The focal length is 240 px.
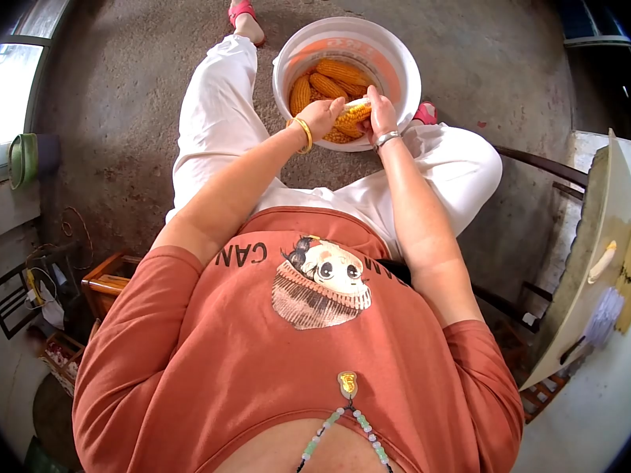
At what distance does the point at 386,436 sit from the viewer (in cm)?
12.0

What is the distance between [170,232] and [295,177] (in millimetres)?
604

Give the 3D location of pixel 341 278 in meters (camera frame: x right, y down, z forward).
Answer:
(0.025, 0.040, 0.230)

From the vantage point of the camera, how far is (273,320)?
17.8cm

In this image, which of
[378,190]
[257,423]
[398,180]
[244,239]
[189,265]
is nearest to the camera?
[257,423]

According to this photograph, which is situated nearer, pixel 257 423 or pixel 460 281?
pixel 257 423

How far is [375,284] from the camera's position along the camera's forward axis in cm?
22.4

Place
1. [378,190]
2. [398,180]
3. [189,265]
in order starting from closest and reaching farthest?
1. [189,265]
2. [398,180]
3. [378,190]

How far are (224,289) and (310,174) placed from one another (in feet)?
2.197

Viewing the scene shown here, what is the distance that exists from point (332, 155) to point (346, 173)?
79 mm

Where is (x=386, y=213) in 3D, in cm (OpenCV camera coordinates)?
(12.5, -4.1, 41.3)

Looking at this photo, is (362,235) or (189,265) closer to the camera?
(189,265)

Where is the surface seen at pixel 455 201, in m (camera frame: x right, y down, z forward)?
(0.238, -0.061, 0.363)

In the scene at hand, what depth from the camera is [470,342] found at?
20.3 cm

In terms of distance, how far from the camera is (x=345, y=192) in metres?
0.464

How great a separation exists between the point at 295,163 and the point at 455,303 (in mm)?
673

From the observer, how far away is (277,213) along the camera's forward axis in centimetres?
32.3

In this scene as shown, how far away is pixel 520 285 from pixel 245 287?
66.30 inches

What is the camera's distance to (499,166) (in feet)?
1.143

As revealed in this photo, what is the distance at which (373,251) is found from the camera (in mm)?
343

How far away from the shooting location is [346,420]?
13.4 cm

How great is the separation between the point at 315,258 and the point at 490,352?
0.712ft

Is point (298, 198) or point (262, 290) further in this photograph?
point (298, 198)
